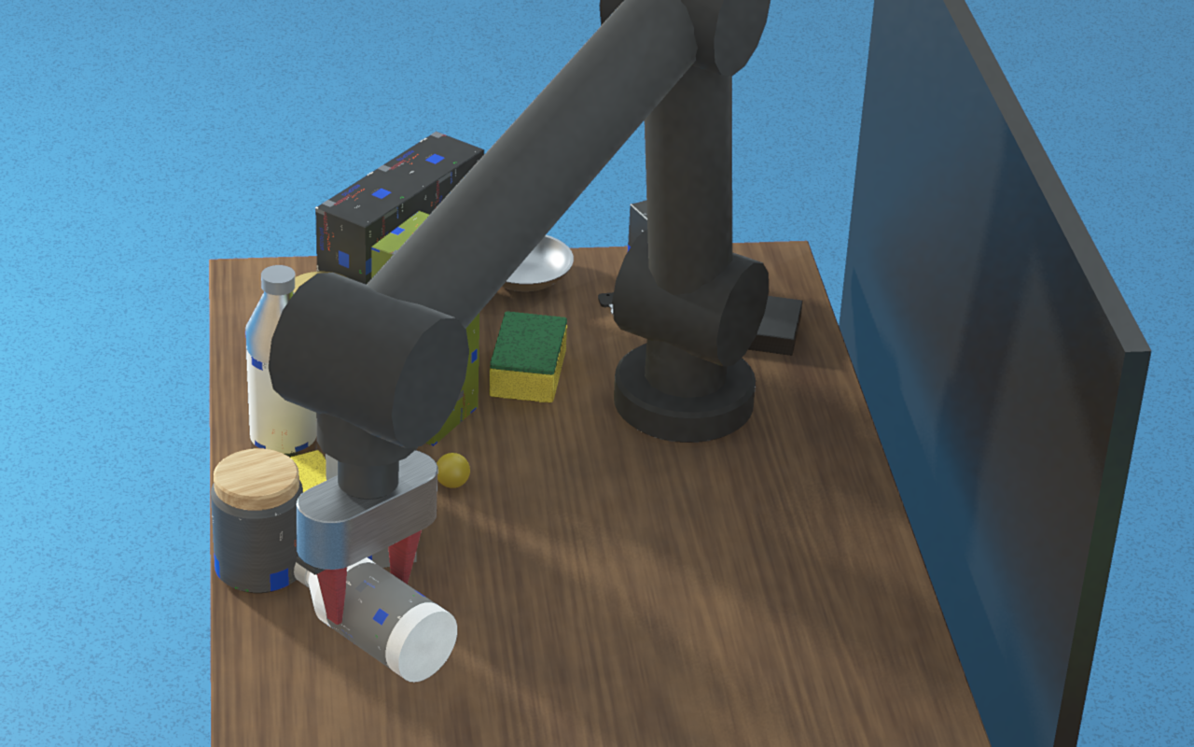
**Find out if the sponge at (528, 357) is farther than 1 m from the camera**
Yes

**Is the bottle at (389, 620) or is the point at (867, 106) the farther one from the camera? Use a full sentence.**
Between the point at (867, 106) and the bottle at (389, 620), the one that lies farther from the camera is the point at (867, 106).

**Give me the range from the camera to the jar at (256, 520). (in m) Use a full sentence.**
Looking through the camera, the jar at (256, 520) is about 2.21 m away.

